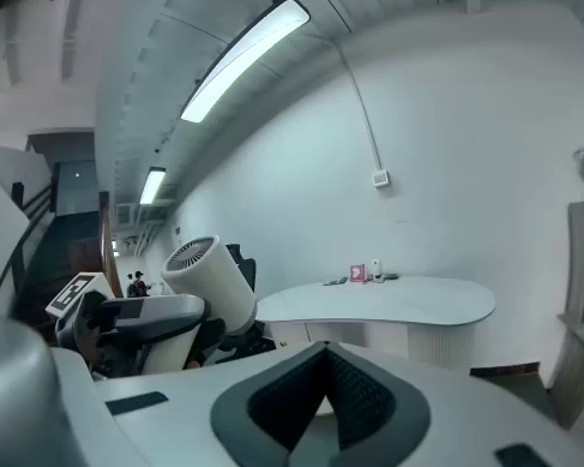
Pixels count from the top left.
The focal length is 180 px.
The hair dryer located at column 210, row 279 sits 15.8 centimeters from the camera.
From the hair dryer located at column 210, row 279 to the point at column 337, row 405 it is 14.1 centimeters.
The z-distance from the camera to the point at column 208, row 336 is 15.2 centimeters.
Of the point at column 311, row 286 and the point at column 206, row 231, the lower depth value goes to the point at column 311, row 286.
The depth of the point at column 187, row 130 minus the depth of the point at column 337, row 405 comes out to 197.5 centimeters.
Relative to the camera, the point at column 355, row 397 sits at a depth of 6.3 centimeters.
The z-distance from the camera to the point at column 184, row 198 is 329.5 centimeters.
